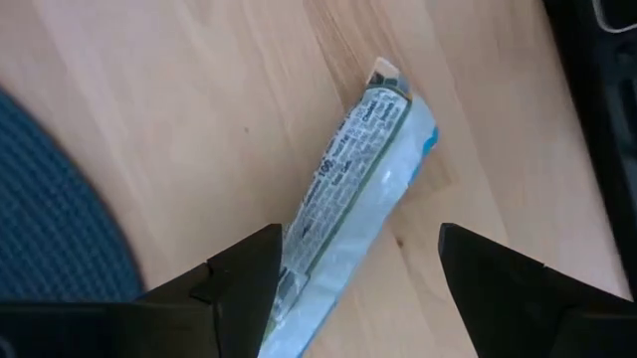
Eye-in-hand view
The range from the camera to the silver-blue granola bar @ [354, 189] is five inches.
